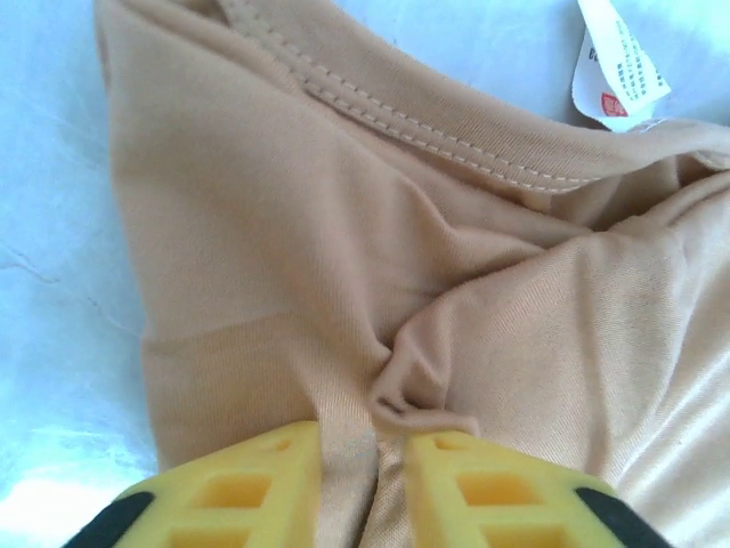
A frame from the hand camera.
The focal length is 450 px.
What is the distance between the camera and the cloth seen at (342, 263) (mm)? Return JSON. -> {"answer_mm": 75}
What is the distance between the camera and the white tag seen at (616, 69) (mm)? Return JSON. -> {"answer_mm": 96}
What is the distance between the camera and the point at (694, 90) (mm)? Return JSON. -> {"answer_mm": 106}
